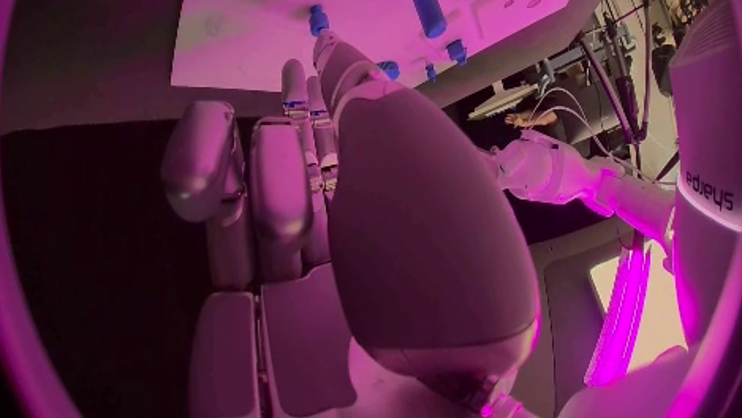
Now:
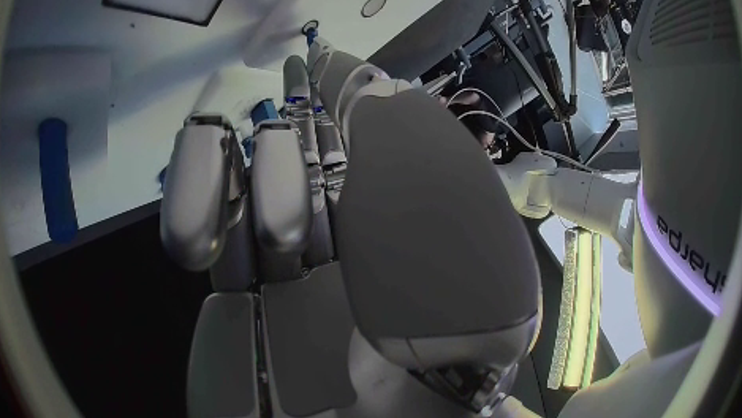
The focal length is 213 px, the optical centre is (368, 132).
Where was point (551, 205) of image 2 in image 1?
[615, 205]
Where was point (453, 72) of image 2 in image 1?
[535, 83]
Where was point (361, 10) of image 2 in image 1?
[528, 4]
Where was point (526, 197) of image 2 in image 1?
[596, 193]
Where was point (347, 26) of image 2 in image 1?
[518, 10]
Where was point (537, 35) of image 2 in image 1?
[619, 61]
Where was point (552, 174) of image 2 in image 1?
[620, 178]
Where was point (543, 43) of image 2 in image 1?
[624, 69]
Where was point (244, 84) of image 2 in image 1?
[462, 24]
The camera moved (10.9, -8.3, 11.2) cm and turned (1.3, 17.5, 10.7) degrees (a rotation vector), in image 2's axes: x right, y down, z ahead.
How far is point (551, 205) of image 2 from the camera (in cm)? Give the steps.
Same point in image 1: (615, 205)
Lens distortion: too large to triangulate
Depth by eye ≈ 35.8 cm
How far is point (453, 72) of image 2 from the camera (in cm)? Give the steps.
Same point in image 1: (535, 83)
Lens distortion: too large to triangulate
Depth by eye ≈ 144.0 cm
